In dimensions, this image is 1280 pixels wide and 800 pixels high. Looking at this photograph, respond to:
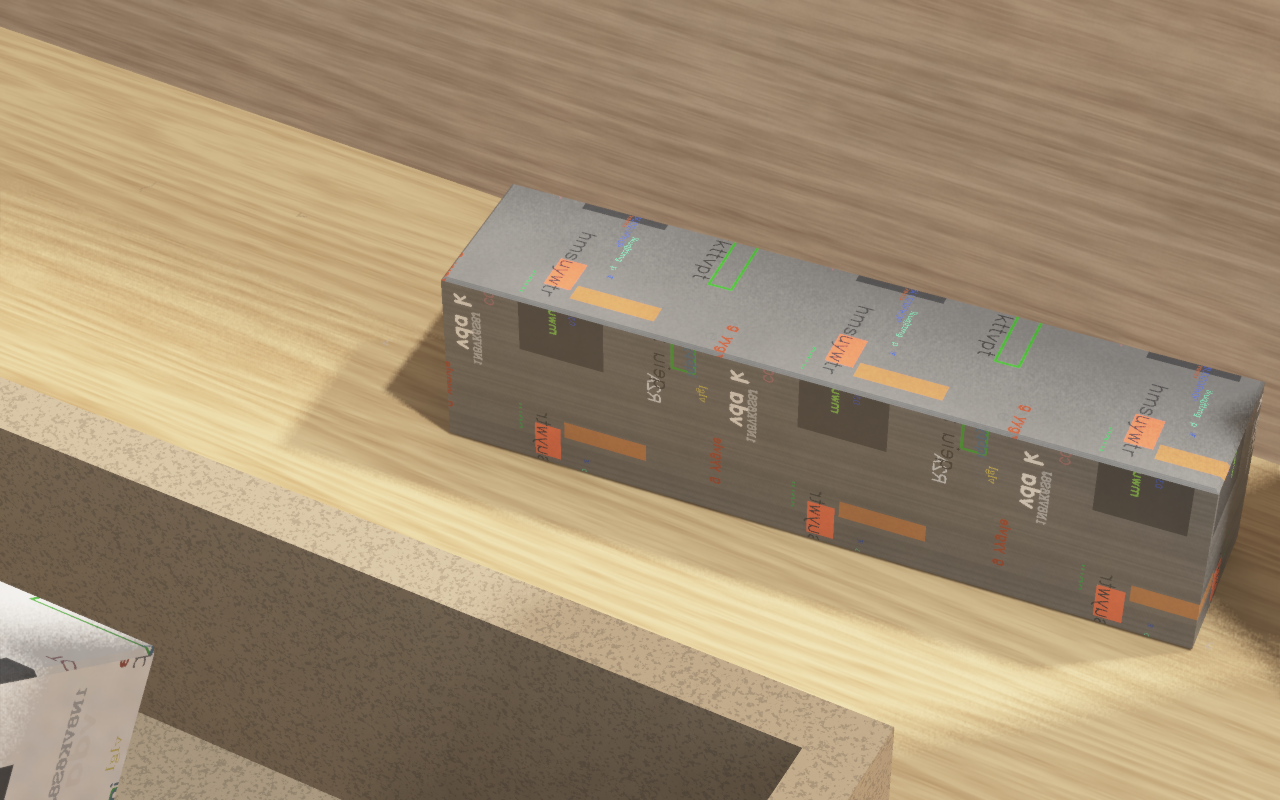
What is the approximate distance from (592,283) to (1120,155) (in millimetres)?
189

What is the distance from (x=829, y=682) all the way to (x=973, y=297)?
0.230 meters

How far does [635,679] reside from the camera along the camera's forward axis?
21.88 inches

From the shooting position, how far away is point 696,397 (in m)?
0.676

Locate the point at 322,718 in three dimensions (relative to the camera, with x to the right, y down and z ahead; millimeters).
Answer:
(-64, 65, 614)

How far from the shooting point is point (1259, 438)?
840mm

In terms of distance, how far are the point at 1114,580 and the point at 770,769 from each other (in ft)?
0.448

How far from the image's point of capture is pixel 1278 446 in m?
0.839

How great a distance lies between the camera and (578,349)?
68.1 cm

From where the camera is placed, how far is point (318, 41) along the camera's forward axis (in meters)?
0.932

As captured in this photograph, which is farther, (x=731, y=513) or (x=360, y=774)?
(x=731, y=513)

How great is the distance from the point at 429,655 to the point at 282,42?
39.8 centimetres

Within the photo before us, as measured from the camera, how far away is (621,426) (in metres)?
0.691

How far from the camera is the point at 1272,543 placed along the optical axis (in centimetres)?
68.8

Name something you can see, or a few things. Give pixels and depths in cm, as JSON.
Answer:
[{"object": "box", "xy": [852, 410], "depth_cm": 65.9}]

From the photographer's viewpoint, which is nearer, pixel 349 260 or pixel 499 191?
pixel 349 260

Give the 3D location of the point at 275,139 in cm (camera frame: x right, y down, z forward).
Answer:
(-9.7, -6.9, 80.3)

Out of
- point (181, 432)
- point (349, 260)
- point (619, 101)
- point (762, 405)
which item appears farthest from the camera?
point (619, 101)
